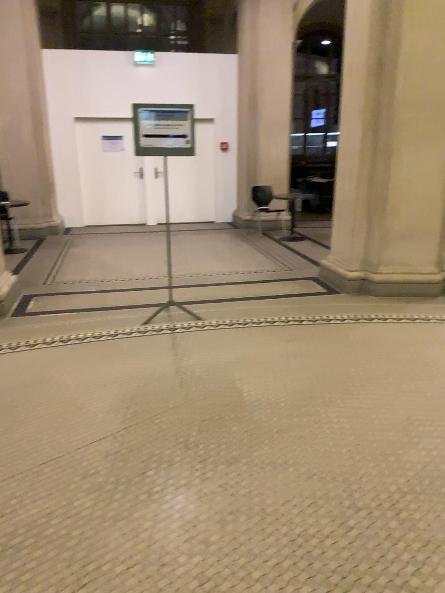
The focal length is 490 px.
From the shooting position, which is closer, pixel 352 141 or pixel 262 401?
pixel 262 401

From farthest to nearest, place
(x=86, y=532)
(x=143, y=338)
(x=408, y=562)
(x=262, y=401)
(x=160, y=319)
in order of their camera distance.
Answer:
(x=160, y=319) > (x=143, y=338) > (x=262, y=401) > (x=86, y=532) > (x=408, y=562)

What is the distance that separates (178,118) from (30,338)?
85.4 inches

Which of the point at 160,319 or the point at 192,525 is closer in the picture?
the point at 192,525

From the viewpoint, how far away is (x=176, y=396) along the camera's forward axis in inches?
120

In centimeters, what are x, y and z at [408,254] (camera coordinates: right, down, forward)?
(187, -35, 491)

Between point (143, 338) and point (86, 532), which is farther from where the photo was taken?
point (143, 338)

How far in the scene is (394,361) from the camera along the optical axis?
3.49 meters

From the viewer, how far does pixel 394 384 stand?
10.3ft

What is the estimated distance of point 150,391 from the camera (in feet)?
10.2

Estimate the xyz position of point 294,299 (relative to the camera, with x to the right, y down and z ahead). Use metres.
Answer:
(0.73, 0.09, 4.88)

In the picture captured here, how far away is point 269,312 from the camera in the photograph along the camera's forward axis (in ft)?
14.8

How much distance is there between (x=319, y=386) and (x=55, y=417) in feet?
5.33

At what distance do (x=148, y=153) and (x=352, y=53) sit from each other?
223 cm

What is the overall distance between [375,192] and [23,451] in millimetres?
3916

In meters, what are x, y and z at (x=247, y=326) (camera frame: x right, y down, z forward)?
(0.23, 0.31, 4.20)

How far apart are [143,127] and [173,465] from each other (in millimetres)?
2713

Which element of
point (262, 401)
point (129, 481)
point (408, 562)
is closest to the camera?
point (408, 562)

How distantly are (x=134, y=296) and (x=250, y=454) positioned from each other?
2.78 metres

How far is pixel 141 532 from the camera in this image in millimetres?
1962

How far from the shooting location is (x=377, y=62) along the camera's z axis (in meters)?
4.59

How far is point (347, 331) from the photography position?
4.09 metres

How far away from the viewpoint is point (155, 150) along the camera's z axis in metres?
4.04
